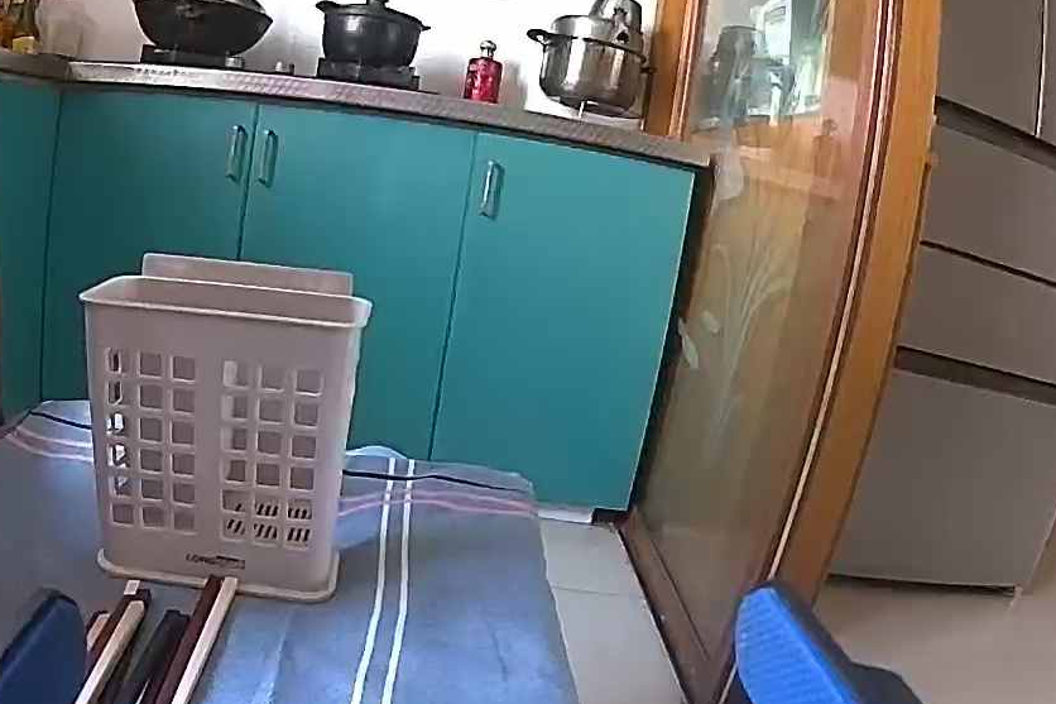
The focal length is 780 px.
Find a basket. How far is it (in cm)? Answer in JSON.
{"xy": [226, 422], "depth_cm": 37.1}
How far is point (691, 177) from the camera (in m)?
1.36
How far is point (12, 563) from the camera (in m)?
0.37
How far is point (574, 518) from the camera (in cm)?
155.4
